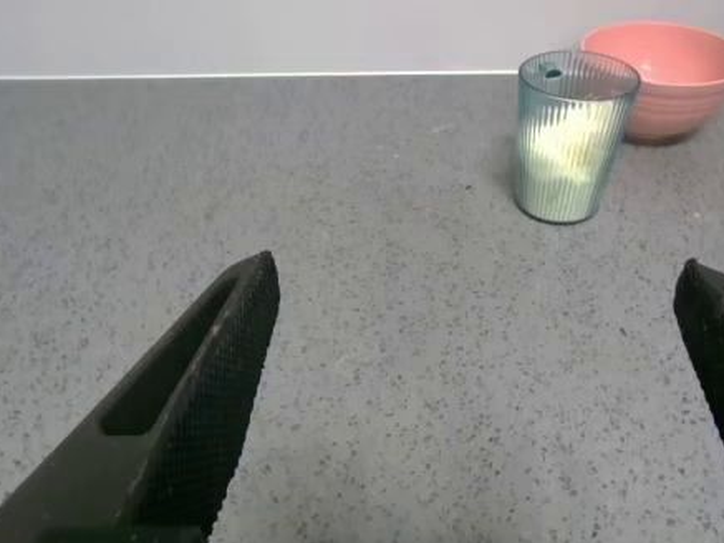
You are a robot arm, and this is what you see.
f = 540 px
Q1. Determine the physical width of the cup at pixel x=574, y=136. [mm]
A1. The estimated width of the cup at pixel x=574, y=136 is 73 millimeters.

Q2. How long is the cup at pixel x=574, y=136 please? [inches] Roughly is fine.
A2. The real-world length of the cup at pixel x=574, y=136 comes to approximately 5 inches.

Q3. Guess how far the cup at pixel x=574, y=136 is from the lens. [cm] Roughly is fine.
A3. The camera is separated from the cup at pixel x=574, y=136 by 37 centimeters.

